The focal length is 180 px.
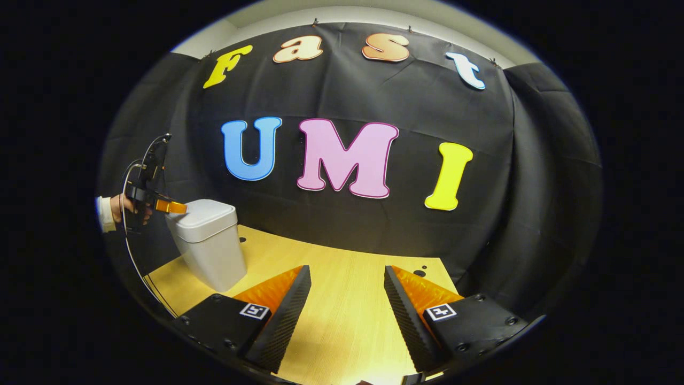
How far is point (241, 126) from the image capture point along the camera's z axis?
0.644m

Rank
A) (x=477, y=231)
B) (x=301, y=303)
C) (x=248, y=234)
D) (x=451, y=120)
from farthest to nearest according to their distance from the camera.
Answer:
1. (x=248, y=234)
2. (x=477, y=231)
3. (x=451, y=120)
4. (x=301, y=303)

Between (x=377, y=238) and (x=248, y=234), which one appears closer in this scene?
(x=377, y=238)

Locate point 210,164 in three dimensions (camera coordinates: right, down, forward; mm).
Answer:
(-790, -219, 758)

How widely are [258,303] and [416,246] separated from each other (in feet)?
2.652

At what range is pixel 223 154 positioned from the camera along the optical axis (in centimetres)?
71.7

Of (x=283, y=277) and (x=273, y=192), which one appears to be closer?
(x=283, y=277)

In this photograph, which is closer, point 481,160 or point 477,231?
point 481,160

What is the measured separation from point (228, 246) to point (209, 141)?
708 millimetres

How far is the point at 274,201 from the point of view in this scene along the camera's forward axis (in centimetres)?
78.1

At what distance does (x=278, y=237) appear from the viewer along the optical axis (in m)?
0.895

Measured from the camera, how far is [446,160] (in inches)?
22.71

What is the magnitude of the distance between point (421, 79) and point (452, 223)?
724 millimetres

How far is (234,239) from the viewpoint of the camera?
1.619 ft

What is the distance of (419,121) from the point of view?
545 millimetres

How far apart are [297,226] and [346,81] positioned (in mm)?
784

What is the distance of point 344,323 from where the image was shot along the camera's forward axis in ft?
1.323

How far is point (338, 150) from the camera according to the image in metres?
0.633

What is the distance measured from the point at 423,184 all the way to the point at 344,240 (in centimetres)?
47.1

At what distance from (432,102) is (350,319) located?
0.928 metres

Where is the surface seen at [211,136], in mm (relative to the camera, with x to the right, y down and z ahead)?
(-753, -387, 686)

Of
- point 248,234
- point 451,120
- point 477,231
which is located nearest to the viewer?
point 451,120

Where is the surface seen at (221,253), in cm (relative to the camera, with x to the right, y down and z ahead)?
(-41.4, 21.4, 43.5)
